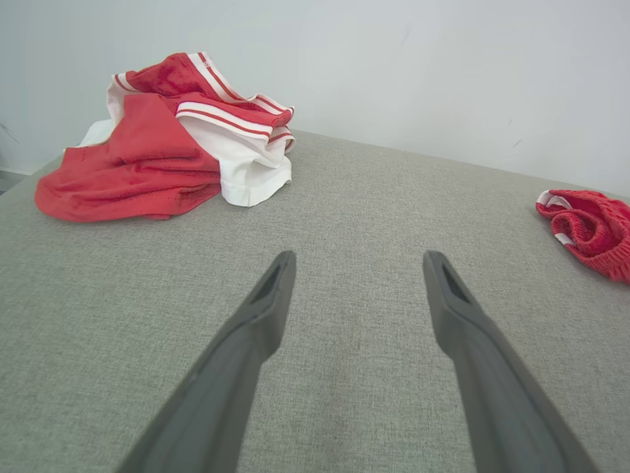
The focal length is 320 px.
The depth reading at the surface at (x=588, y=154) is 561 mm.
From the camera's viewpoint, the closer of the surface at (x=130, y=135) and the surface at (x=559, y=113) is the surface at (x=130, y=135).
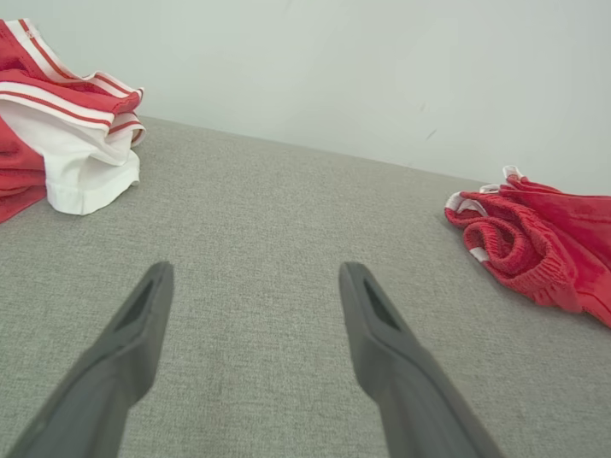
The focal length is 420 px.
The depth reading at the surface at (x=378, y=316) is 89 mm.
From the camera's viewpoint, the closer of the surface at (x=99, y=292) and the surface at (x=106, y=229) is the surface at (x=99, y=292).
